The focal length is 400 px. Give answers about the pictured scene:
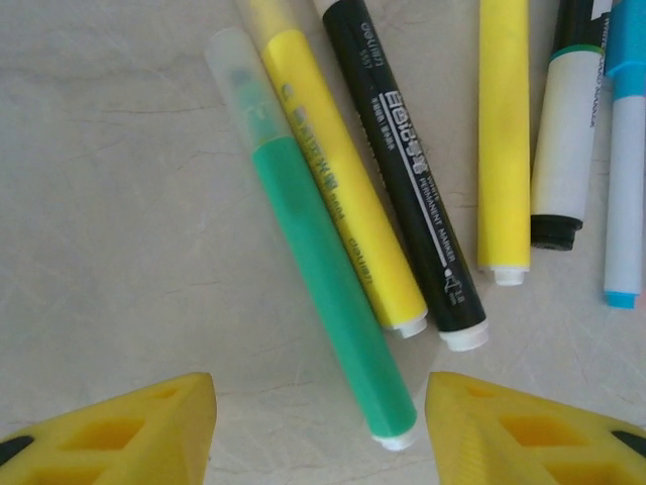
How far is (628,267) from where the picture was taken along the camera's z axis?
131 mm

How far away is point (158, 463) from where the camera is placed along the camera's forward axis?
0.207 ft

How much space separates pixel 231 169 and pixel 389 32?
0.072 metres

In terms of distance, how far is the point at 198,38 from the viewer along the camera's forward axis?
0.422 ft

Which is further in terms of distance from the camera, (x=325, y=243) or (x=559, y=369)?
(x=559, y=369)

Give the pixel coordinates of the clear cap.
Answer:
[242, 86]

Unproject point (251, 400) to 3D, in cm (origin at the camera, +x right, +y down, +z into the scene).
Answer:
(-2.0, 4.9, 12.3)

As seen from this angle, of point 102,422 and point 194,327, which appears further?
point 194,327

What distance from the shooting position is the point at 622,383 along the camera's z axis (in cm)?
13.6

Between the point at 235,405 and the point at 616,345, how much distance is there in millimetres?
132

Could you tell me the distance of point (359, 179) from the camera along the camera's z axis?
4.66 inches

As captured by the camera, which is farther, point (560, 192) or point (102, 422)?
point (560, 192)

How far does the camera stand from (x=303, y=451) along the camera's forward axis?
0.124 m

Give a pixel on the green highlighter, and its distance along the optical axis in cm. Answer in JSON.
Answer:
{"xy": [325, 273], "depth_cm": 11.3}

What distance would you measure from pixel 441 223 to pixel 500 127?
3.9 cm

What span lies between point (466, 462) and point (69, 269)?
0.389 feet

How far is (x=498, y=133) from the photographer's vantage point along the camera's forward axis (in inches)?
4.95

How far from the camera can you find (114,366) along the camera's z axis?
0.120 metres

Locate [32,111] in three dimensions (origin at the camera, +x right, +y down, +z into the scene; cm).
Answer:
(-8.9, -4.1, 12.2)
